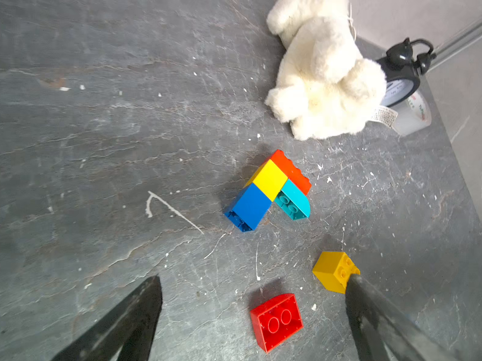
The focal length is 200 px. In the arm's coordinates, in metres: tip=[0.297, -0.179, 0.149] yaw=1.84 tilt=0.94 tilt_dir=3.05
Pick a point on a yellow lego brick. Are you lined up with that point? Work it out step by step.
Yellow lego brick: at (334, 268)
Where the gripper would land if it went straight down: (195, 275)
Error right in the picture ≈ 0.154 m
Error up in the picture ≈ 0.005 m
Picture right, in the arm's axes = (cos(yaw), sin(yaw)) = (cos(1.84), sin(1.84)) = (-0.266, 0.964)
Picture up, in the arm's axes = (-sin(yaw), cos(yaw)) = (-0.964, -0.266)
Move = error right · picture right + error up · picture up = 0.154 · (-0.266, 0.964) + 0.005 · (-0.964, -0.266) = (-0.046, 0.147) m
Goal = tip + move = (0.297, -0.179) + (-0.046, 0.147) = (0.251, -0.032) m
Length of the move = √((-0.046)² + 0.147²) = 0.154 m
Lined up (within 0.02 m)? 0.154 ≥ 0.02, so no
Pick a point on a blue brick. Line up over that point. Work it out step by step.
Blue brick: at (251, 204)
Where the gripper would land if it went straight down: (195, 275)
Error right in the picture ≈ 0.045 m
Error up in the picture ≈ 0.066 m
Picture right, in the arm's axes = (cos(yaw), sin(yaw)) = (cos(1.84), sin(1.84)) = (-0.266, 0.964)
Picture up, in the arm's axes = (-sin(yaw), cos(yaw)) = (-0.964, -0.266)
Move = error right · picture right + error up · picture up = 0.045 · (-0.266, 0.964) + 0.066 · (-0.964, -0.266) = (-0.076, 0.026) m
Goal = tip + move = (0.297, -0.179) + (-0.076, 0.026) = (0.221, -0.153) m
Length of the move = √((-0.076)² + 0.026²) = 0.080 m
Lined up to begin with (within 0.02 m)? 0.080 ≥ 0.02, so no
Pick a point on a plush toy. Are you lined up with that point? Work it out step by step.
Plush toy: at (326, 95)
Where the gripper would land if it went straight down: (195, 275)
Error right in the picture ≈ 0.141 m
Error up in the picture ≈ 0.211 m
Picture right, in the arm's axes = (cos(yaw), sin(yaw)) = (cos(1.84), sin(1.84)) = (-0.266, 0.964)
Picture up, in the arm's axes = (-sin(yaw), cos(yaw)) = (-0.964, -0.266)
Move = error right · picture right + error up · picture up = 0.141 · (-0.266, 0.964) + 0.211 · (-0.964, -0.266) = (-0.241, 0.080) m
Goal = tip + move = (0.297, -0.179) + (-0.241, 0.080) = (0.056, -0.099) m
Length of the move = √((-0.241)² + 0.080²) = 0.254 m
Lined up (within 0.02 m)? 0.254 ≥ 0.02, so no
